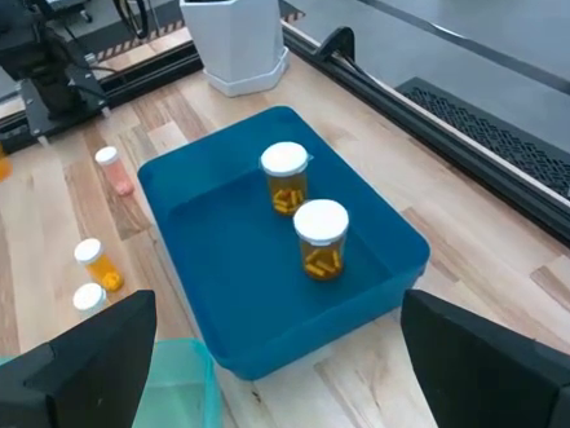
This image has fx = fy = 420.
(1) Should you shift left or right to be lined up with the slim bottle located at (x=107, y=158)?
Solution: left
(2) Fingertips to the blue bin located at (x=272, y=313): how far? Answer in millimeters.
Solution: 284
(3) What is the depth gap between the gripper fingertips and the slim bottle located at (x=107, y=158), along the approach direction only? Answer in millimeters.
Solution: 407
